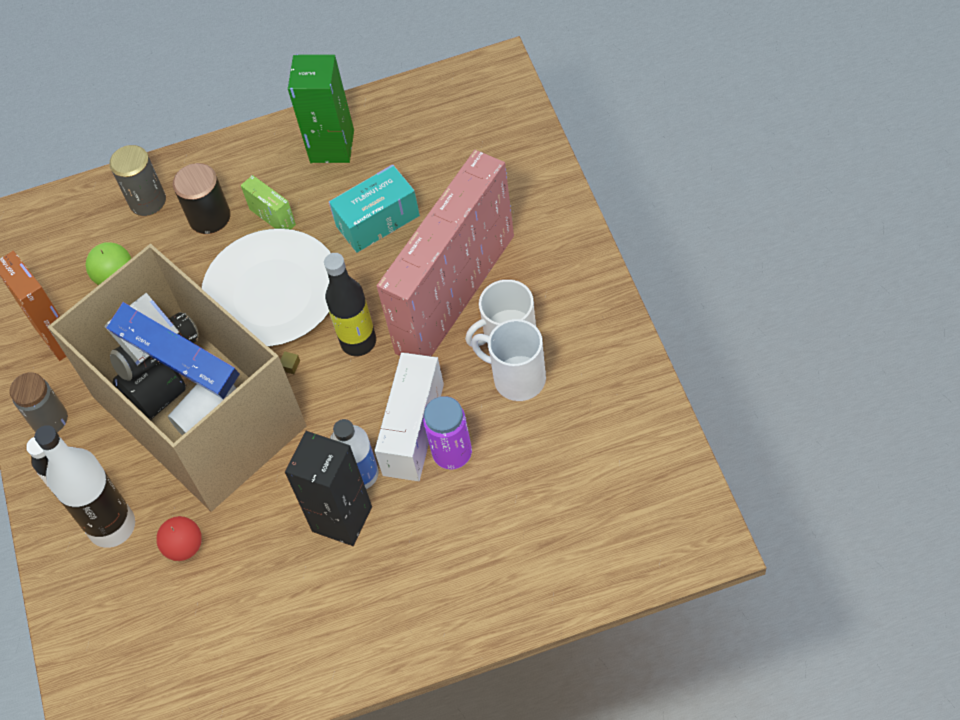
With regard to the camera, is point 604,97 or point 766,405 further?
point 604,97

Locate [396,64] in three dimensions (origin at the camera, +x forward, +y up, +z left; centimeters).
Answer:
(360.6, 70.7, 20.0)

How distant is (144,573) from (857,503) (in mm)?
1407

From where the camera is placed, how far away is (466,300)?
8.042 feet

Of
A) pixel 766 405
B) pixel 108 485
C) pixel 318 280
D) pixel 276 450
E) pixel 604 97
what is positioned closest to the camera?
pixel 108 485

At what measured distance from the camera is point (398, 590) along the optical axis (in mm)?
2222

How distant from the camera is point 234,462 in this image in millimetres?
2276

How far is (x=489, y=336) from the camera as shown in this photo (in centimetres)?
231.8

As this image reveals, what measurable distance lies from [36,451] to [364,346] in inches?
20.83

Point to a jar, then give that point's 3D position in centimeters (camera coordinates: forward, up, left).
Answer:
[447, 432], at (220.9, -10.6, 4.8)

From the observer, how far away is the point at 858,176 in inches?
130.81

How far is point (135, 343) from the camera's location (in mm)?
2219

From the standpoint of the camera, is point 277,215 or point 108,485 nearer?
point 108,485

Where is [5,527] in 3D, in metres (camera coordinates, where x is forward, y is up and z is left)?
(3.074, -0.342, 0.968)

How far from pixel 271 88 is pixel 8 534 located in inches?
48.37

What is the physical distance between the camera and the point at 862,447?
299.3cm

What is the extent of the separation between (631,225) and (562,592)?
129.9 centimetres

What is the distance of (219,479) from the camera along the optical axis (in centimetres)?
227.4
